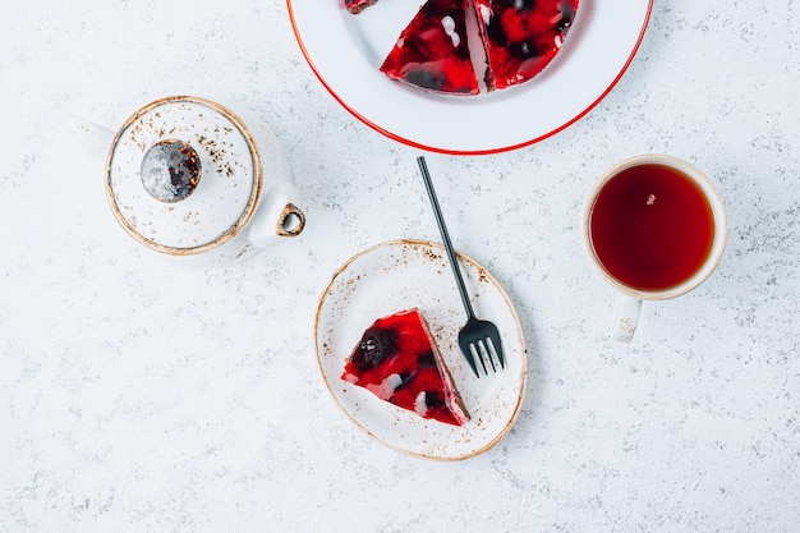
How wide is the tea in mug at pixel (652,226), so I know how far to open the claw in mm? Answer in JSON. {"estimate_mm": 81}
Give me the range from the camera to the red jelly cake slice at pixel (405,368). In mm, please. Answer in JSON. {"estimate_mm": 797}
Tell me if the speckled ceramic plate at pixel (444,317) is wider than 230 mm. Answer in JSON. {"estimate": false}
